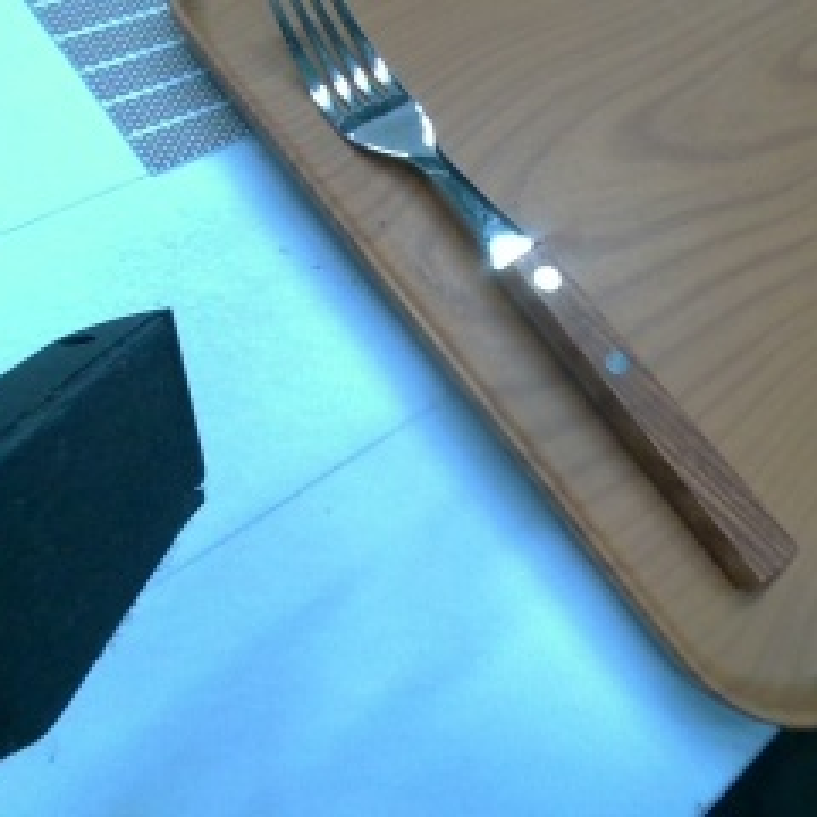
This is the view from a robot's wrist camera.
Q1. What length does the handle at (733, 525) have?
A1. 100 mm.

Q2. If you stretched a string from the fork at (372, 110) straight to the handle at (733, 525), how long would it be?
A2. 146 mm.

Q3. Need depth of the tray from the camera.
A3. 232 mm.

